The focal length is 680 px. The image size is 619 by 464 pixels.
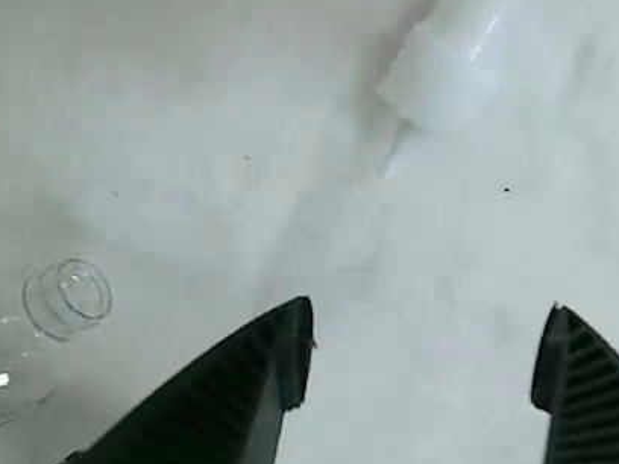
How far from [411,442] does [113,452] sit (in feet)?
0.481

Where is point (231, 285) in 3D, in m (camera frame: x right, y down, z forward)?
(-0.023, 0.016, 0.206)

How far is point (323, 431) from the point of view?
0.225 m

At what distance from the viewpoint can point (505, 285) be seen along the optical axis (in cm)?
19.3

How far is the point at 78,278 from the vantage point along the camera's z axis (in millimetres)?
213

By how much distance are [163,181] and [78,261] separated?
1.57 inches

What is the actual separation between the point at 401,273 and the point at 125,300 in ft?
0.280

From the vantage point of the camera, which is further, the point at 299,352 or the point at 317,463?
the point at 317,463

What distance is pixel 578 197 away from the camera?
0.178 metres

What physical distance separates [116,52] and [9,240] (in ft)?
0.227

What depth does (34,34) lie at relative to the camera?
0.182 meters

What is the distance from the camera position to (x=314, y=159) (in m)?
0.185

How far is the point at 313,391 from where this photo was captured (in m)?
0.219

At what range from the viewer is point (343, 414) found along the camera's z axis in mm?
221

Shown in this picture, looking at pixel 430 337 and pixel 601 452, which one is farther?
pixel 430 337

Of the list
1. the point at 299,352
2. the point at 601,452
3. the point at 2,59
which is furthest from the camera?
the point at 2,59

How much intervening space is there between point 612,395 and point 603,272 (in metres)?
0.094

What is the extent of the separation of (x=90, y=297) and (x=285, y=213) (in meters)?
0.070

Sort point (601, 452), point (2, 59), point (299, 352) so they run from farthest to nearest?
point (2, 59)
point (299, 352)
point (601, 452)

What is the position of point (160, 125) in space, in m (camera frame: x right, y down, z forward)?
(-0.039, -0.028, 0.187)

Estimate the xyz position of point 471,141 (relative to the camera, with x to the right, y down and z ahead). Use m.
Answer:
(0.042, -0.024, 0.176)

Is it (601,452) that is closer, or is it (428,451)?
(601,452)

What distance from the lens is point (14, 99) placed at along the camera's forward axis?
0.625 ft
